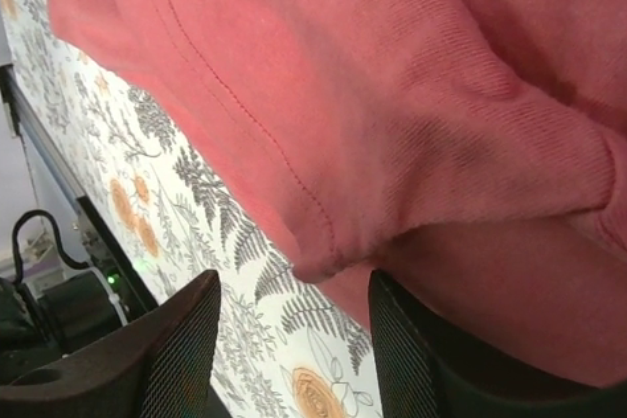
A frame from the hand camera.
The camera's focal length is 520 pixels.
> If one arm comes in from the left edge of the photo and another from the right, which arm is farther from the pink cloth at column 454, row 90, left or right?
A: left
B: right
A
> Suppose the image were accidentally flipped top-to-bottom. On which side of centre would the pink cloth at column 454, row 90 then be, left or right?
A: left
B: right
B
